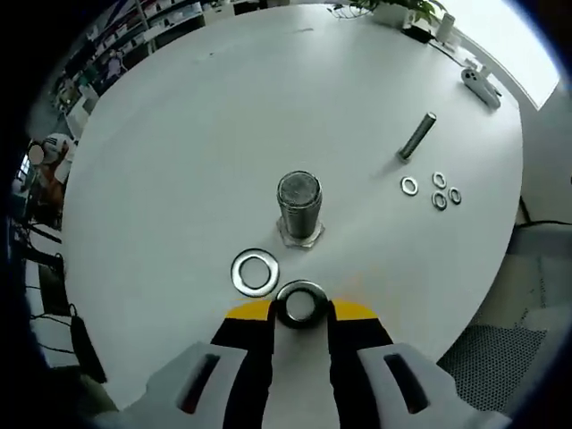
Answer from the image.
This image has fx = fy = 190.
**Okay, the threaded stud @ 298,206 versus the table @ 179,134: which one's closer to the camera? Format: JSON**
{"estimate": "threaded stud"}

**The large silver steel washer @ 302,304 — depth? Measure in mm. Format: JSON**
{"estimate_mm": 127}

**The large silver steel washer @ 302,304 to the table @ 179,134, how far? Measure in mm. Format: JSON**
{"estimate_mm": 229}

**From where the camera stands, is the point at 263,153 or the point at 250,97 closer? Format: JSON**
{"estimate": "point at 263,153"}

**What's the range from the camera to the point at 340,160? Measure in mm. Format: JSON**
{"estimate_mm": 162}

